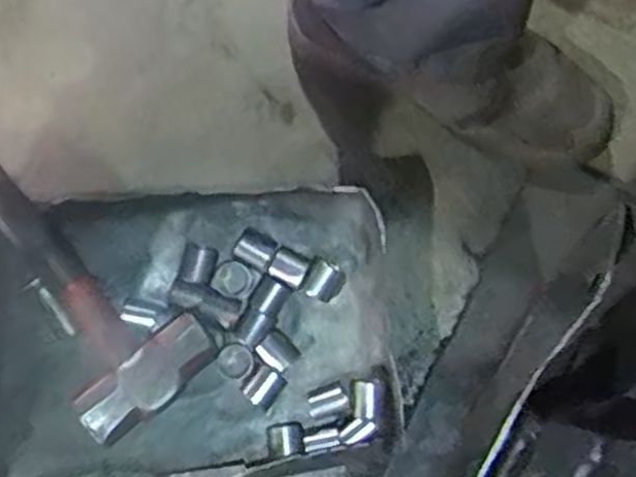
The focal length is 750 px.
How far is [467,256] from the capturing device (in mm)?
577

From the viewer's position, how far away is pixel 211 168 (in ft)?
2.04

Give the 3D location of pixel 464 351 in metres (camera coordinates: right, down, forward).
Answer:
(0.108, 0.084, 0.552)

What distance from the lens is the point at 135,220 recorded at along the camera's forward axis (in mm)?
580

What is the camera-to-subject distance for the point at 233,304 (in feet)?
1.84

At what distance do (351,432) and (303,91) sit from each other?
278 mm

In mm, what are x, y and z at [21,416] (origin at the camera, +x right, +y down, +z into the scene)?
(-204, 123, 529)

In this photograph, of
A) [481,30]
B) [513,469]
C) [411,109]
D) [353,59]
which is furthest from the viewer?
[411,109]

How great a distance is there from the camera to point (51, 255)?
0.53 meters

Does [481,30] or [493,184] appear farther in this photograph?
[493,184]

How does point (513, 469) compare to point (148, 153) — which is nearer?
point (513, 469)

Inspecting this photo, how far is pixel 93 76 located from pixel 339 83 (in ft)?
0.67

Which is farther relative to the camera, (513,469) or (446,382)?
(446,382)

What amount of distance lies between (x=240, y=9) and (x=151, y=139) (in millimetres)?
134

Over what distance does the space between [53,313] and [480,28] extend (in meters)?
0.36

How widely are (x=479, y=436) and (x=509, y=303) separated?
10.0 cm

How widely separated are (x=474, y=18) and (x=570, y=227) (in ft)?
0.59

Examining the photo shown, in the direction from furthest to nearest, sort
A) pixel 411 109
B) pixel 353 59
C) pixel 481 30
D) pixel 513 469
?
pixel 411 109, pixel 353 59, pixel 481 30, pixel 513 469

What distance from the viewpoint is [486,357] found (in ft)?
1.78

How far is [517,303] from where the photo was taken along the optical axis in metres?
0.55

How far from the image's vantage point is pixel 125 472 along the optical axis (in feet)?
1.73

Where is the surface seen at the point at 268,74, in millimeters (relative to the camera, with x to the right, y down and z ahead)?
(-41, -136, 628)

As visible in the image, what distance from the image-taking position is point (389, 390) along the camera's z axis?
54.1cm
